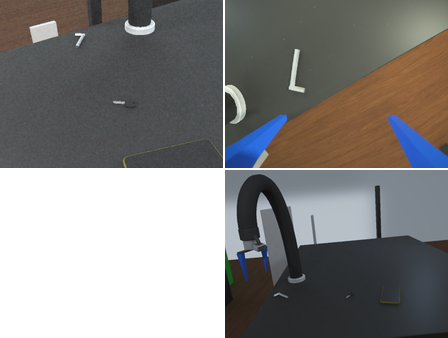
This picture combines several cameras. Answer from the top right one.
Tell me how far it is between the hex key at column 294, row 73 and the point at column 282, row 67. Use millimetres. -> 29
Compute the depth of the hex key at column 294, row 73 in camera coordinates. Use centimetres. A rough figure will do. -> 24
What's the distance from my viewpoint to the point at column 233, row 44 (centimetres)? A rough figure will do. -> 25
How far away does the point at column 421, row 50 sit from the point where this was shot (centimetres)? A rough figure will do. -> 106
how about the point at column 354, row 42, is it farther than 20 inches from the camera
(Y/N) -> N.
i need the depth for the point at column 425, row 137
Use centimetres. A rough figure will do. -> 122
